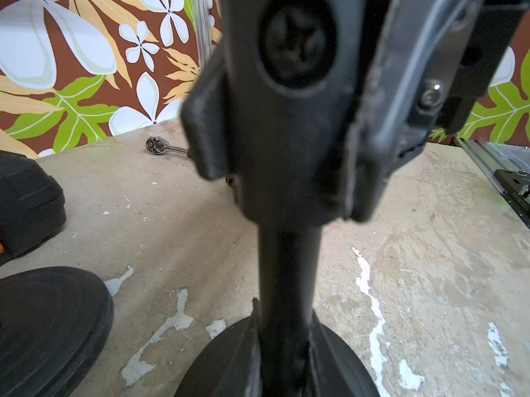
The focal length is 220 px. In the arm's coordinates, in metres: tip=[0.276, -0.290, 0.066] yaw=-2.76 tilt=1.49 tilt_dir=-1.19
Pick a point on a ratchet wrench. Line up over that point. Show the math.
Ratchet wrench: pixel (162, 146)
Spot straight below the gripper: (281, 391)
Offset right in the picture ≈ -0.214 m
Offset up in the picture ≈ 0.319 m
Picture right, in the arm's axes = (cos(yaw), sin(yaw)) = (cos(-2.76), sin(-2.76)) = (-0.928, -0.372)
Picture up, in the arm's axes = (-sin(yaw), cos(yaw)) = (0.372, -0.928)
Move = offset right × picture right + offset up × picture up = -0.214 × (-0.928, -0.372) + 0.319 × (0.372, -0.928) = (0.317, -0.216) m
New position = tip + move = (0.276, -0.290) + (0.317, -0.216) = (0.593, -0.506) m
Length of the move = √(0.317² + (-0.216)²) = 0.384 m
Already lined up (within 0.02 m)? 0.384 ≥ 0.02, so no
